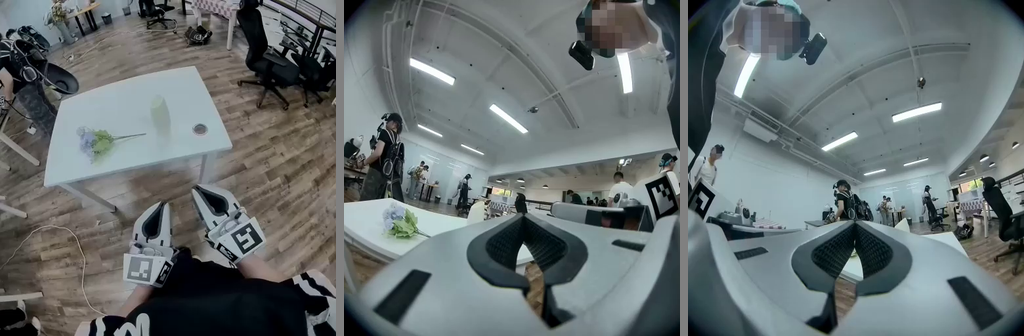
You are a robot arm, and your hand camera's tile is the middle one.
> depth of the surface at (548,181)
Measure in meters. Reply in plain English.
The range from the camera to the surface at (548,181) is 6.074 m.
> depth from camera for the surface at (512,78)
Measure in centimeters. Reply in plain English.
The surface at (512,78) sits 206.1 cm from the camera.
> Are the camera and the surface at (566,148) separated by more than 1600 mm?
yes
